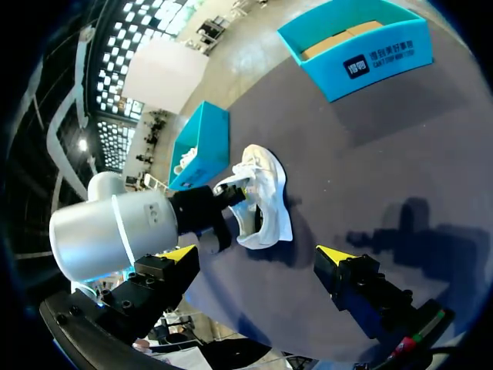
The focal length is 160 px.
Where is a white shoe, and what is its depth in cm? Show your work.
Pixel: (259, 175)
Edges: (241, 162), (277, 242)
Apparent span = √((277 − 241)² + (242 − 162)²) = 88 px
True span ≈ 20.5 cm
Distance = focal length × true span / apparent span = 160 × 20.5 / 88 = 37.3 cm
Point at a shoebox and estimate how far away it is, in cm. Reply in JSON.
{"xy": [206, 131], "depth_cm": 56.9}
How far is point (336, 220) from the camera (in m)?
0.296
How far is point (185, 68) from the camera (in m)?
4.078
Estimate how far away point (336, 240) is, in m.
0.287
